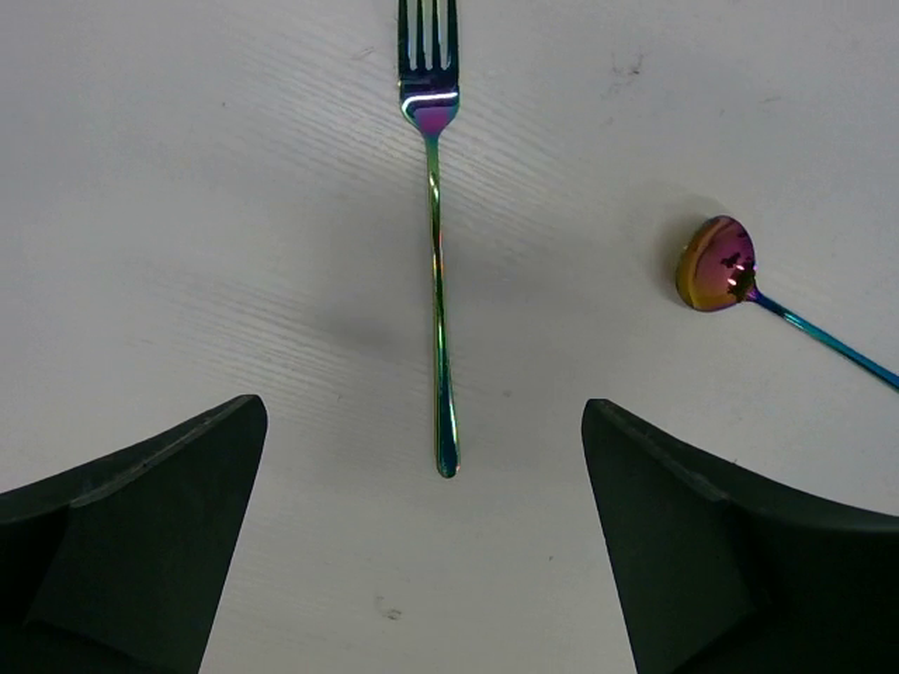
Q1. In image coordinates, must the fork at <429, 91> move up or down to reach the iridescent spoon at <717, 270>?
A1. down

Q2. Alignment check: must the iridescent spoon at <717, 270> move left or right in the picture to be in line with the fixed gripper?
A2. left

Q3. Going by the image alone, is the iridescent spoon at <717, 270> on the right or the left of the fork at <429, 91>?
A3. right

